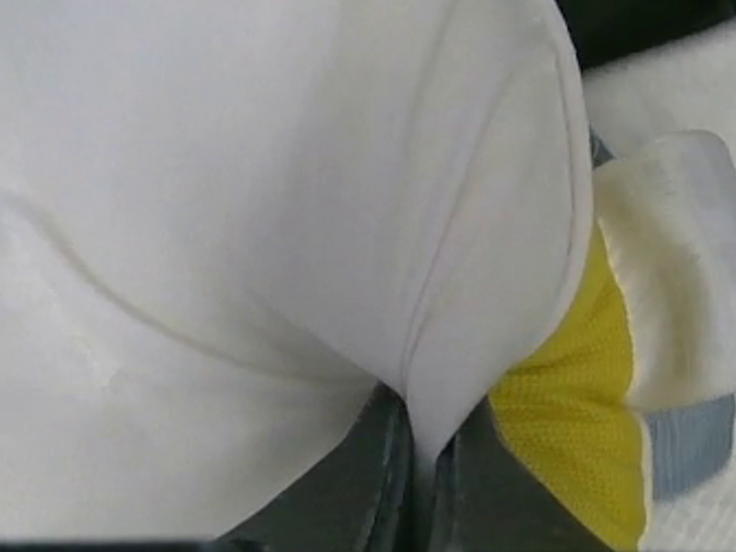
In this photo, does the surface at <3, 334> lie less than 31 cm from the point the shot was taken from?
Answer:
yes
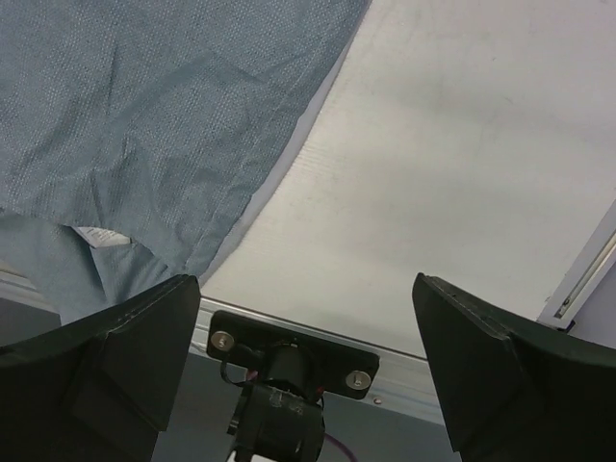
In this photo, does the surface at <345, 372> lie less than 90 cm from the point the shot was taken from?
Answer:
yes
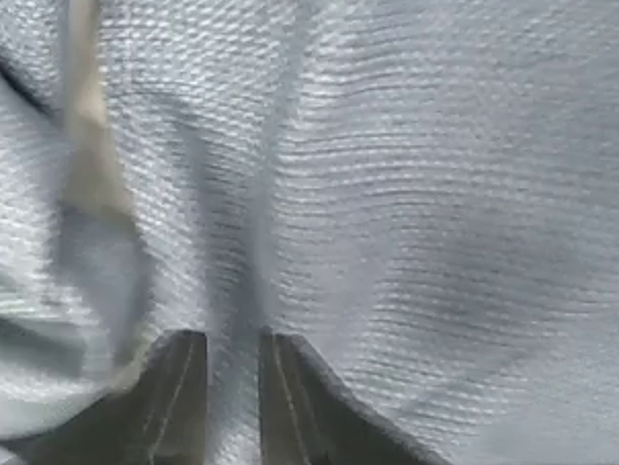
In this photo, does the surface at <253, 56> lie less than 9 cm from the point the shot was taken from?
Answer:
no
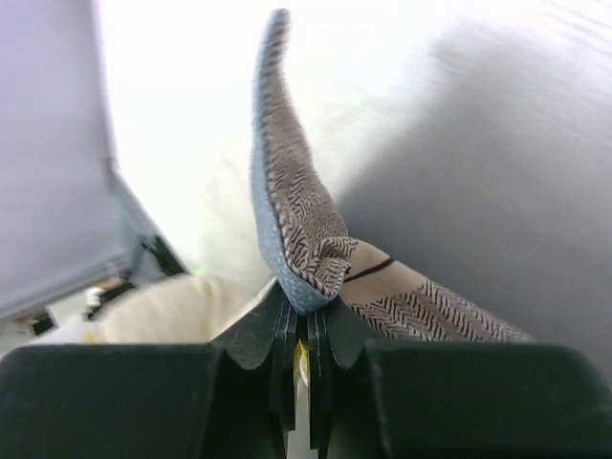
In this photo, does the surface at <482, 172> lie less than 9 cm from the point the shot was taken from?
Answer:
no
